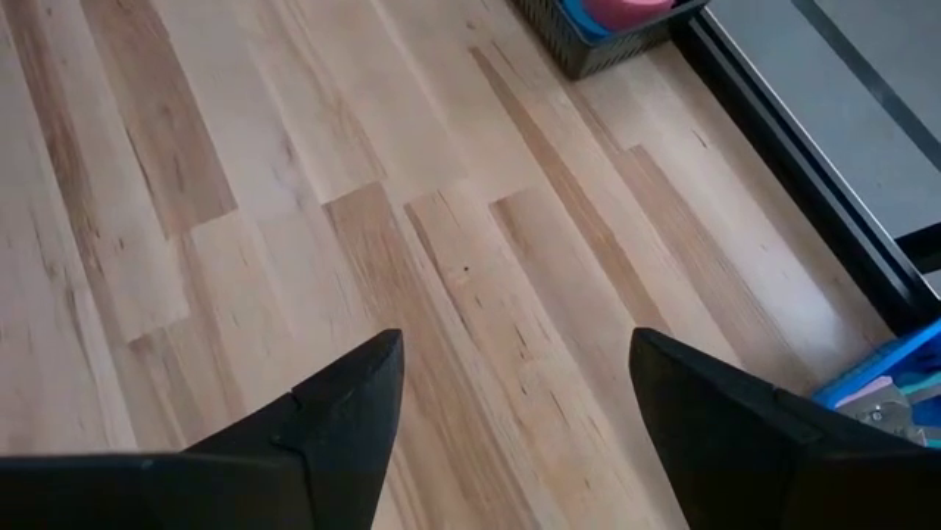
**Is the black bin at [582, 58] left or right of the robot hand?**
Right.

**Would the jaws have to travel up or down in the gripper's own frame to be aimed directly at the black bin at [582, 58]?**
Up.

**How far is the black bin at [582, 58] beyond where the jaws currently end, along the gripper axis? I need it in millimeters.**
230 mm.

